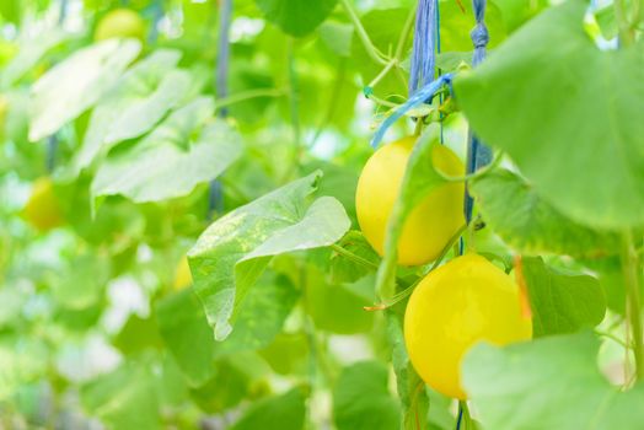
the blue twine at (412,103) distance to camera:
1.22 m
the large green leaf at (259,243) camera depth:
1.30 m
more distant: the surface at (218,246) or the green leaf at (406,203):
The surface at (218,246)
nearer to lens (the surface at (381,178) / the surface at (525,91)):
The surface at (525,91)
the plant stem at (633,300) depth from viewpoint:
1.19 m
range to the surface at (547,311):
1.35 m
3D distance between the plant stem at (633,300) and the large green leaf at (259,243):
0.39 m
